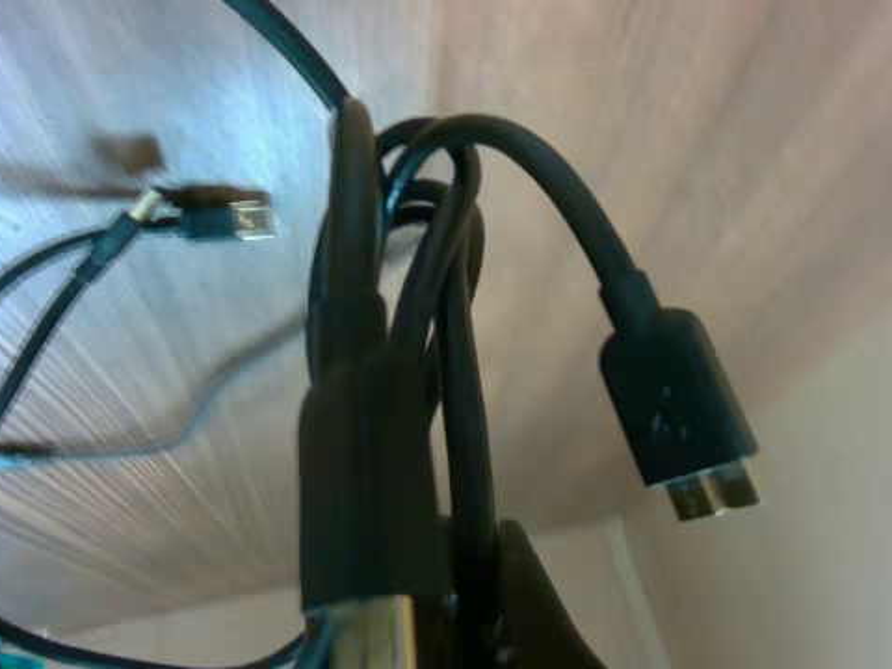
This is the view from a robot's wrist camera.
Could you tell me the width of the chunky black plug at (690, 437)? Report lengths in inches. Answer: 0.6 inches.
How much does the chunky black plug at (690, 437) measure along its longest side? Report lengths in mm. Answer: 27 millimeters.
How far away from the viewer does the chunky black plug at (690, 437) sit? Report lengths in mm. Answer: 81 millimeters.
